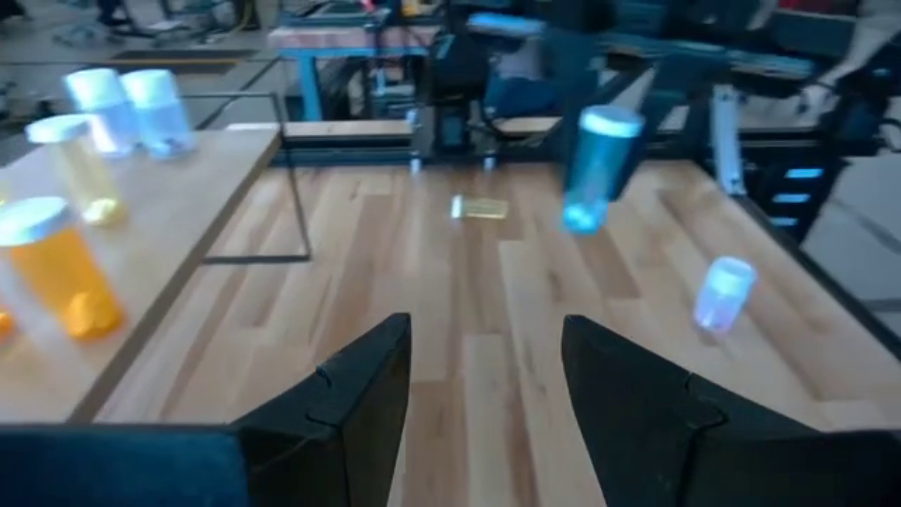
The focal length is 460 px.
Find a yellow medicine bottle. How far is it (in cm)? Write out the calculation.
Position in the image: (61, 133)
Edges: (55, 117), (95, 224)
Span in the image = sqrt((95 - 55)^2 + (224 - 117)^2) = 114 px
True span: about 6.5 cm
Depth = focal length * true span / span in the image = 460 * 6.5 / 114 = 26.2 cm
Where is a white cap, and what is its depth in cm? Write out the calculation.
Position in the image: (608, 120)
Edges: (580, 115), (643, 126)
Span in the image = sqrt((643 - 580)^2 + (126 - 115)^2) = 64 px
True span: about 3.0 cm
Depth = focal length * true span / span in the image = 460 * 3.0 / 64 = 21.6 cm
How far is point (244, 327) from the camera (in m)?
0.421
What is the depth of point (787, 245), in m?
0.517
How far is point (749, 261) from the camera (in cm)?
49.4
